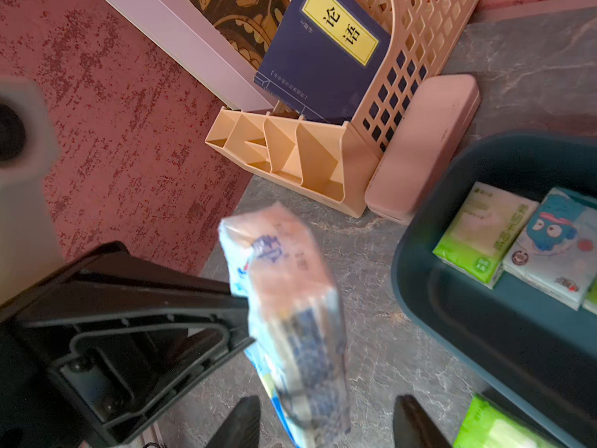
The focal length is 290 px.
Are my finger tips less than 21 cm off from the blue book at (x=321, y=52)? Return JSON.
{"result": false}
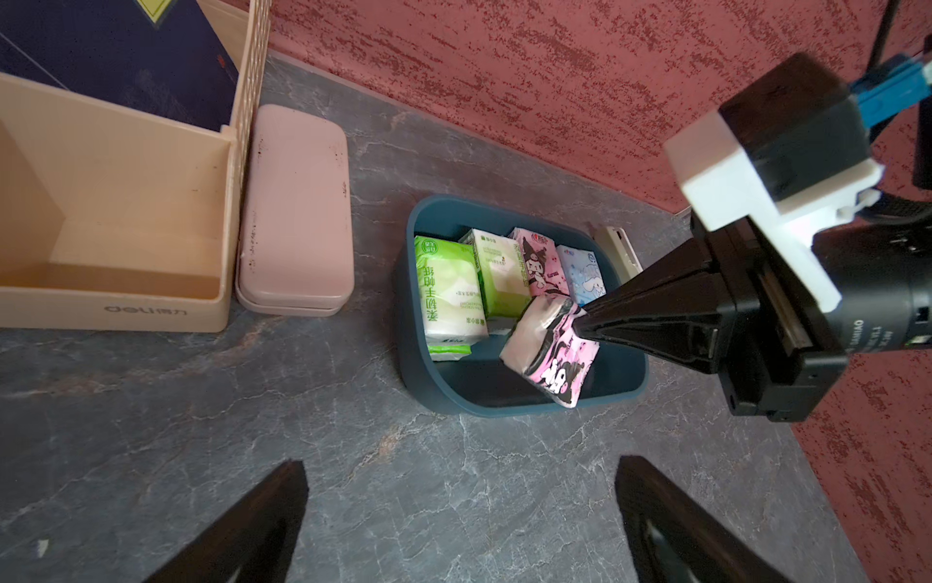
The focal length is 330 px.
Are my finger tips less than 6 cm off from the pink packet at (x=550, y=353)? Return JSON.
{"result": false}
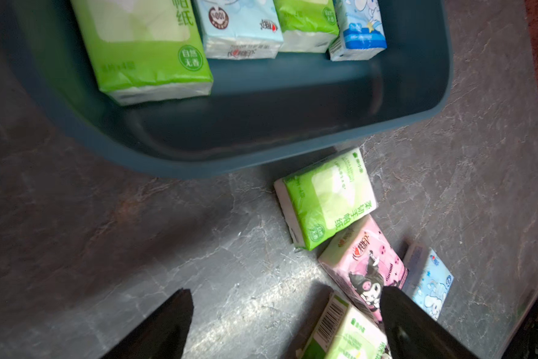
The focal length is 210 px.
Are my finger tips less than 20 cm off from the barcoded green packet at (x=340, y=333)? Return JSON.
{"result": true}
